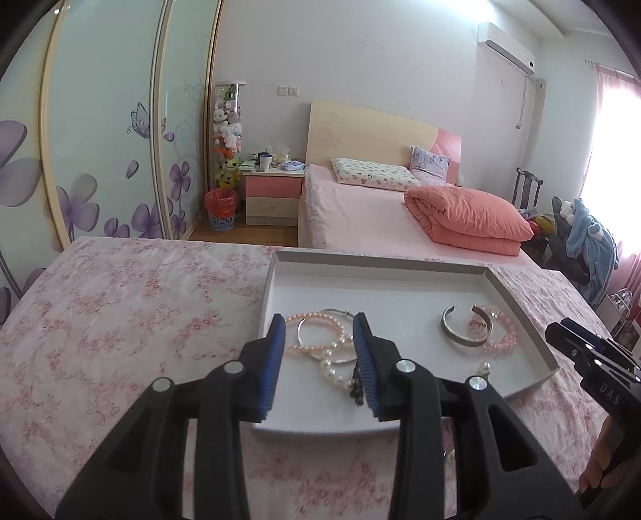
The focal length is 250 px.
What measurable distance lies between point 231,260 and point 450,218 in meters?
1.032

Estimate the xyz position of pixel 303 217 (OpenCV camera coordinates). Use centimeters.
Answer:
(-10.2, -26.9, 150.1)

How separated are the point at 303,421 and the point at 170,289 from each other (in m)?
0.213

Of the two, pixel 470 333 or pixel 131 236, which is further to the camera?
pixel 131 236

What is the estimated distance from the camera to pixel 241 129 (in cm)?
172.7

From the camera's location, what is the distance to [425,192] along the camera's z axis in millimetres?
1254

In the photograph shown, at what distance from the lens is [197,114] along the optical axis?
149.9 centimetres

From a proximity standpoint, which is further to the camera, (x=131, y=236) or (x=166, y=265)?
(x=131, y=236)

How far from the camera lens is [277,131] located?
6.131 ft

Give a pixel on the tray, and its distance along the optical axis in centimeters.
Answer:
(361,288), 30.0 centimeters

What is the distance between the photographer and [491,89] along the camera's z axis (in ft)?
5.348

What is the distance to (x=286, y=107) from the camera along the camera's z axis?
1761mm

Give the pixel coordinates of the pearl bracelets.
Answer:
(330, 361)

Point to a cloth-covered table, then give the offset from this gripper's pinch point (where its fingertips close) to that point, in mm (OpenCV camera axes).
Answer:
(120, 320), offset (-220, 31, 70)

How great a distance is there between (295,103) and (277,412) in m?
2.144

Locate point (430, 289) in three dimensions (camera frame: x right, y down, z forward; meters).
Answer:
(0.151, 0.038, 0.313)

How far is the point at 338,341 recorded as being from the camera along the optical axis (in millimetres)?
218

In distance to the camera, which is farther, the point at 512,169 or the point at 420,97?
the point at 512,169

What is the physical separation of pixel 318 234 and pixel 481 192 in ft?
3.439

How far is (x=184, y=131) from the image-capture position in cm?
137.2
